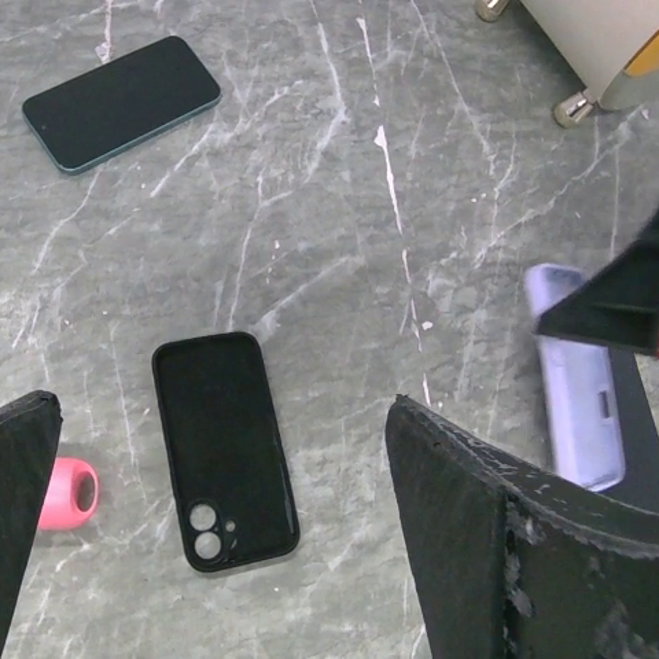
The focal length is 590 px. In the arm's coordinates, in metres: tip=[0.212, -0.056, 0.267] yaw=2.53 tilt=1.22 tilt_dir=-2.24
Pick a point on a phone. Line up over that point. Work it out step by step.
Phone: pixel (135, 96)
Going straight down, the gripper lands at: (176, 481)
Gap right in the image ~ -0.045 m
Gap up in the image ~ 0.293 m
Image right, in the arm's axes = (cos(yaw), sin(yaw)) = (cos(2.53), sin(2.53)) = (-0.819, 0.574)
Image up, in the arm's axes = (-sin(yaw), cos(yaw)) = (-0.574, -0.819)
Move = gap right * image right + gap up * image up = -0.045 * (-0.819, 0.574) + 0.293 * (-0.574, -0.819) = (-0.131, -0.266) m
Target = tip + move = (0.212, -0.056) + (-0.131, -0.266) = (0.081, -0.322) m
Distance to move = sqrt((-0.131)**2 + (-0.266)**2) = 0.297 m
Lined up before the move (within 0.02 m)? 0.297 >= 0.02, so no
